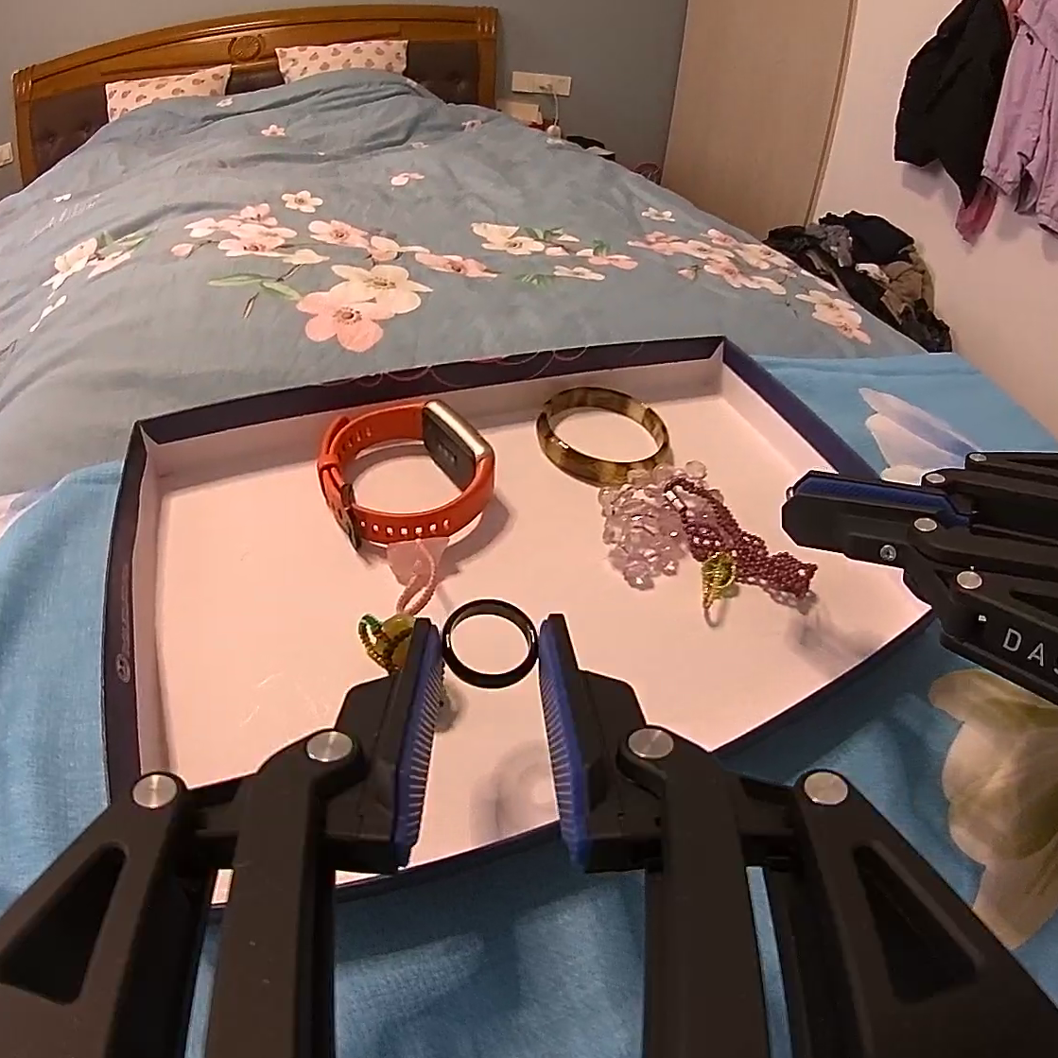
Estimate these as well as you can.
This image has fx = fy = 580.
- Would cropping away the left half of the photo leave the part of the wooden headboard at (61, 96) in it?
- No
- Which way should the camera pan to push the white shallow tray at (251, 592) further from the centre of the view, right or left?
- Right
- Pushing the white shallow tray at (251, 592) leftward: does that bring it nearer the image centre?
- No
